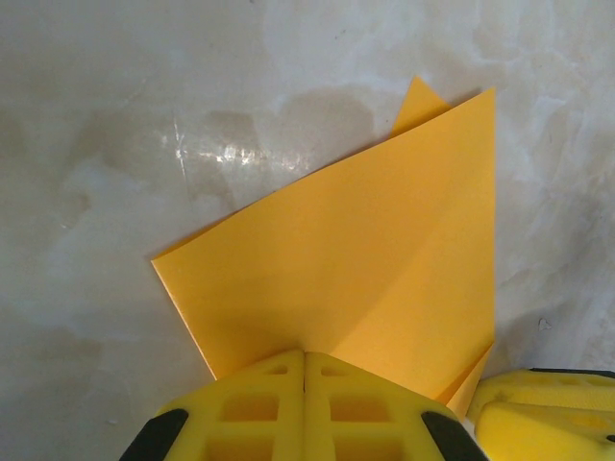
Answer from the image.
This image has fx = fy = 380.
Seen from the camera, which is farther off, the point at (x=115, y=269) or the point at (x=412, y=316)?
=> the point at (x=412, y=316)
Taking the point at (x=55, y=357) as the closer one, how much farther is the point at (x=512, y=348)?
=> 4.0 in
Is it the point at (x=578, y=386) or the point at (x=397, y=287) that's closer to the camera?
=> the point at (x=397, y=287)
How much distance separates the camera from the point at (x=19, y=436)?
=> 2.5 in
How far are the point at (x=115, y=269) and the point at (x=19, y=436) from each other?
=> 1.3 in
